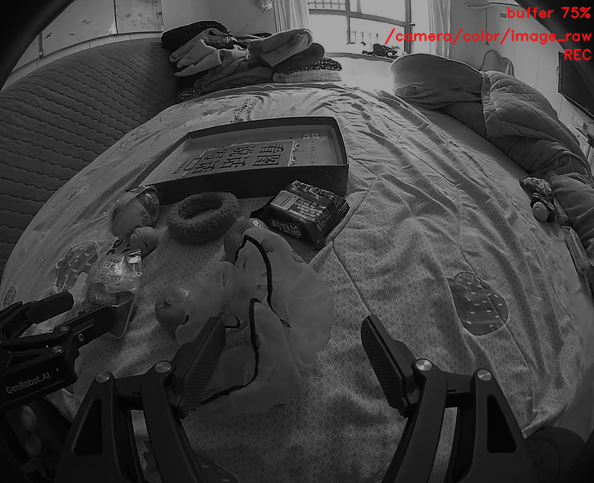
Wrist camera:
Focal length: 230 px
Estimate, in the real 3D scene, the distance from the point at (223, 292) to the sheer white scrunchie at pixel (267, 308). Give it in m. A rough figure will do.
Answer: 0.04 m.
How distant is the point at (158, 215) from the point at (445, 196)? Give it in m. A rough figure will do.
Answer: 0.35 m.
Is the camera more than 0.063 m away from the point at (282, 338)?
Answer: Yes.
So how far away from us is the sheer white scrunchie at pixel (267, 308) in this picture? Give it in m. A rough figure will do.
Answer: 0.10 m.
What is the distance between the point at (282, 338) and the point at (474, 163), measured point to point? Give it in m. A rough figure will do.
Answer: 0.45 m.
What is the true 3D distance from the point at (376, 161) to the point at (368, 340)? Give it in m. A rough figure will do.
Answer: 0.28 m.
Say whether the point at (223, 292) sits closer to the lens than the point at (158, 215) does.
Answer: Yes.
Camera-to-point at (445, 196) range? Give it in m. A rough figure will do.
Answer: 0.22 m.
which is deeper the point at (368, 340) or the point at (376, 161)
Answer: The point at (376, 161).
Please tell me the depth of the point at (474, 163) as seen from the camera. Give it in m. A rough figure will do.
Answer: 0.30 m.
